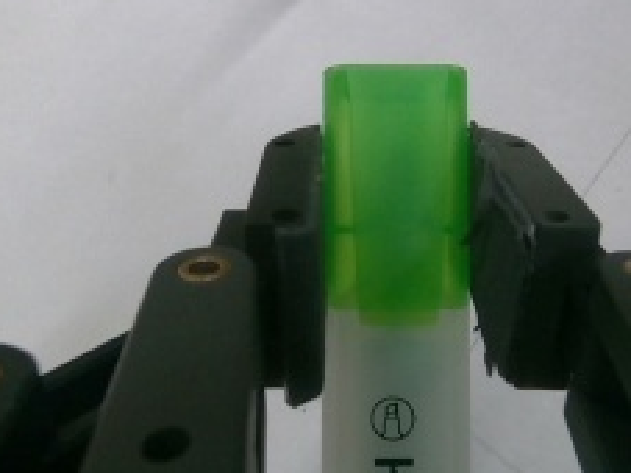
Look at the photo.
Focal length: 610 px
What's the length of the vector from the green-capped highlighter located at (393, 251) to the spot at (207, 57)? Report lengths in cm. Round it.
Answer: It's about 17 cm.
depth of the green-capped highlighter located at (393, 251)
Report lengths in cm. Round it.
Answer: About 9 cm.
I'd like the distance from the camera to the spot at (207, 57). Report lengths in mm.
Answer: It's roughly 233 mm from the lens.
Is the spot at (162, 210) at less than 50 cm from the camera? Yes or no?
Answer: yes
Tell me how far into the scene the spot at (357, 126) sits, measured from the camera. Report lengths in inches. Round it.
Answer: The camera is 3 in from the spot at (357, 126).
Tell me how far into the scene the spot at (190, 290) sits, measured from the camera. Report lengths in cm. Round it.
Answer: Maybe 7 cm.
